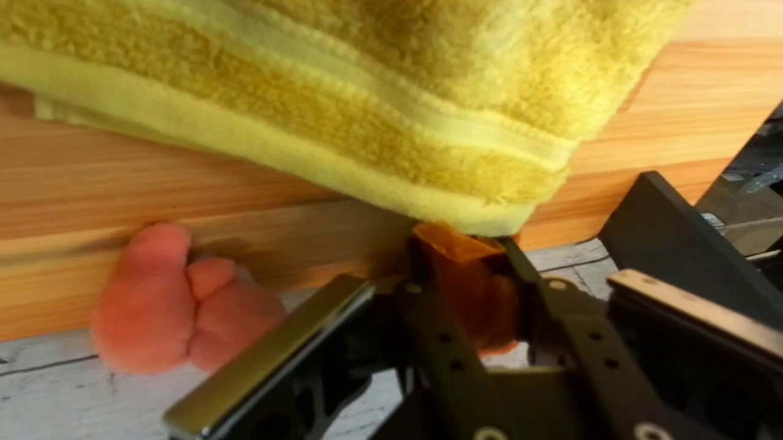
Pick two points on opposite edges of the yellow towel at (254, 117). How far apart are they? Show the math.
True size: about 14.8 cm
Edges: (40, 117), (610, 117)
Size in pixels = 610 - 40 = 570 px
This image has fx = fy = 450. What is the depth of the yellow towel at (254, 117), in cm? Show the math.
Depth = focal length * true size / size in pixels = 450 * 14.8 / 570 = 11.7 cm
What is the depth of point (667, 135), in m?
0.18
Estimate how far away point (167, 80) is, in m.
0.10
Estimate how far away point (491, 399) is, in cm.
7.8
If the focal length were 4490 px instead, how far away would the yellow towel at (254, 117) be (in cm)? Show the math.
Depth = focal length * true size / size in pixels = 4490 * 14.8 / 570 = 116.6 cm
